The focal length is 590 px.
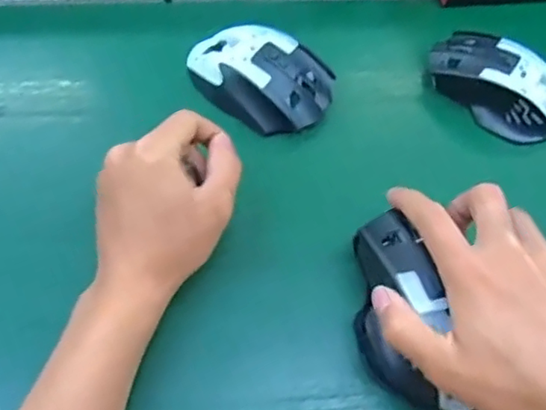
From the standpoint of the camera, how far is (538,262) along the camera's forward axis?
0.311 metres

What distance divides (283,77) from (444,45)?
0.145 metres

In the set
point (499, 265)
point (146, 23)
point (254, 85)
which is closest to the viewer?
point (499, 265)

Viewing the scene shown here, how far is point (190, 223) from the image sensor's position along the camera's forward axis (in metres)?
0.326

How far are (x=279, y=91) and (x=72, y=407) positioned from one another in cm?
24.4

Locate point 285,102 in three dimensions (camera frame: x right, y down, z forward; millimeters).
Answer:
(9, -75, 419)

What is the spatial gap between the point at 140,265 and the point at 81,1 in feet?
0.932

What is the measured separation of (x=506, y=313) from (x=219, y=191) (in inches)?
6.45

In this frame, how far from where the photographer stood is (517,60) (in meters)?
0.441

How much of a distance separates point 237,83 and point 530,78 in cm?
21.9

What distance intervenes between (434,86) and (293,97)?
121mm

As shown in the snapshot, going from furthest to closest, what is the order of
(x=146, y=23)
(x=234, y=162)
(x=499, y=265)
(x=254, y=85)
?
(x=146, y=23) → (x=254, y=85) → (x=234, y=162) → (x=499, y=265)

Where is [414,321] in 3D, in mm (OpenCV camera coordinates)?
(74, 60, 315)

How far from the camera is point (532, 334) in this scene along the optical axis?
288mm

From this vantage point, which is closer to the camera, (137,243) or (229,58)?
(137,243)

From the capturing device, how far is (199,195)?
333mm

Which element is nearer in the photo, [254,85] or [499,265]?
[499,265]

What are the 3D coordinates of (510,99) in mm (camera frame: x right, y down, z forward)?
(176, -78, 433)

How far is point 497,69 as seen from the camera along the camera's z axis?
43.6 centimetres

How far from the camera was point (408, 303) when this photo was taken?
0.325m

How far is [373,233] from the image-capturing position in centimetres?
35.4

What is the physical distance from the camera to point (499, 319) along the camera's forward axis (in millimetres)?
295

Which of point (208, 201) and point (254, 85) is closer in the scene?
point (208, 201)
